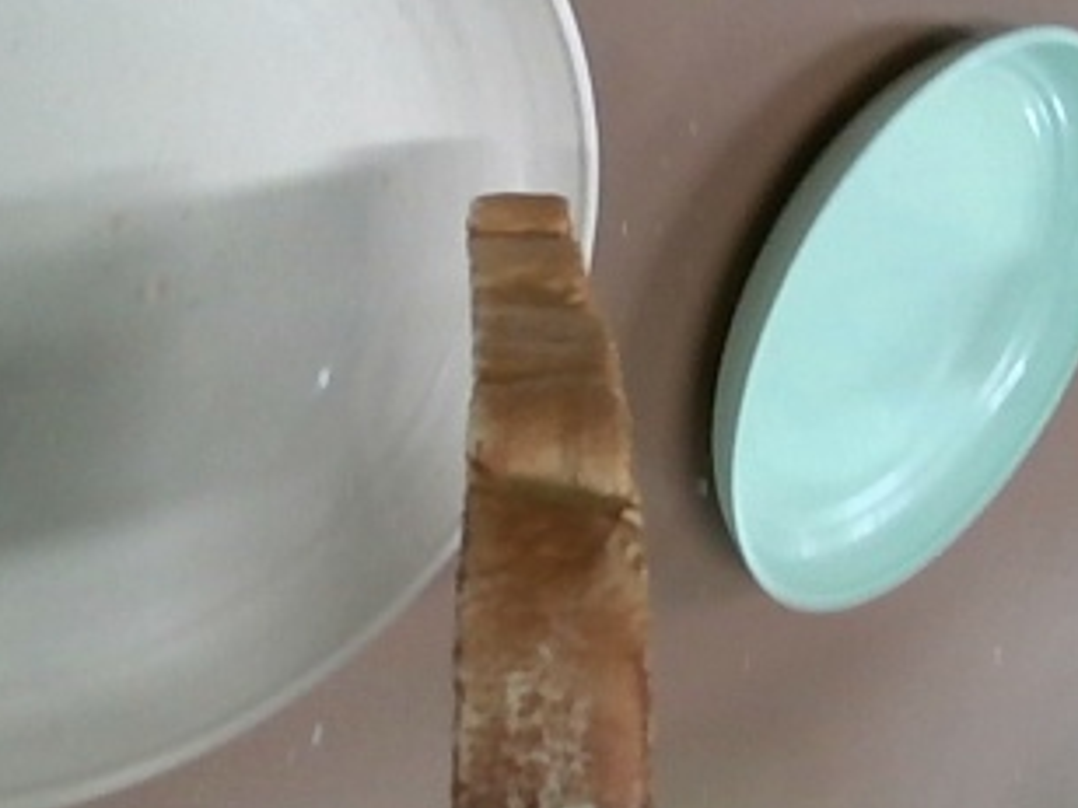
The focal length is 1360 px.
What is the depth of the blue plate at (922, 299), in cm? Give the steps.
Real size ≈ 19.7 cm
Opposite edges: (769, 588), (1067, 34)
Apparent size = sqrt((1067 - 769)^2 + (588 - 34)^2) = 629 px
Distance = focal length * real size / apparent size = 1360 * 19.7 / 629 = 42.6 cm
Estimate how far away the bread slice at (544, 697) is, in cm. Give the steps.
Real size ≈ 1.6 cm
Opposite edges: (456, 697), (645, 697)
Apparent size = 645 - 456 = 189 px
Distance = focal length * real size / apparent size = 1360 * 1.6 / 189 = 11.5 cm
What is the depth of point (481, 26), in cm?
27.5
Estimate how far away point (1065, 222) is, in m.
0.49
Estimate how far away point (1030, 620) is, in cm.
70.0
